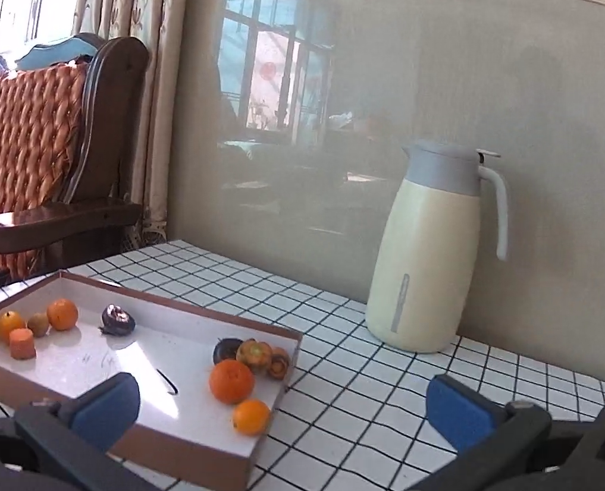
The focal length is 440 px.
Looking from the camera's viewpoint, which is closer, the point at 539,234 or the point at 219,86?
the point at 539,234

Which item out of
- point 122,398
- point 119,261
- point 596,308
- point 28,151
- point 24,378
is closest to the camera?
point 122,398

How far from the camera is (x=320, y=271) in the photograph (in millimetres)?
762

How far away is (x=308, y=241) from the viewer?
76.4cm

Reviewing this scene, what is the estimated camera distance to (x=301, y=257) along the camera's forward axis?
77.6 centimetres

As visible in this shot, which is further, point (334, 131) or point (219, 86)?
point (219, 86)

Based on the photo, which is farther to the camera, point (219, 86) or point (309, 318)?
point (219, 86)

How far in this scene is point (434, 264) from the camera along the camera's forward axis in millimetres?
528

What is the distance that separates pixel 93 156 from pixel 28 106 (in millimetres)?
273

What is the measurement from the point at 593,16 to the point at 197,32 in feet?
2.353

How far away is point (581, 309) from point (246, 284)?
52.5cm

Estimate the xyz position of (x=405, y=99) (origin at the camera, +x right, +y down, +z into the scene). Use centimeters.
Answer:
(15.8, -22.4, 64.3)

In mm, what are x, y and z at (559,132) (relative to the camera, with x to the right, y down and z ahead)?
(364, -165, 539)

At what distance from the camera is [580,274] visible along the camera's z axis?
553mm

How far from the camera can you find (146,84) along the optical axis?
0.812 m

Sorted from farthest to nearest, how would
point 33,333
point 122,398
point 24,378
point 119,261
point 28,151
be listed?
point 28,151 → point 119,261 → point 33,333 → point 24,378 → point 122,398

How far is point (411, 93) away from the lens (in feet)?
2.091

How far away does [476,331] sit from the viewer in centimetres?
64.2

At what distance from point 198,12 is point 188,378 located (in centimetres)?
72.0

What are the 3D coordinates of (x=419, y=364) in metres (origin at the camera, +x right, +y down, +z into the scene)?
(0.149, 0.150, 0.537)

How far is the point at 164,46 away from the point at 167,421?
712mm

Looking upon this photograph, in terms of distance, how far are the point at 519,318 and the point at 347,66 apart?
0.476 m

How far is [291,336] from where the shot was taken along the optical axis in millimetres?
481
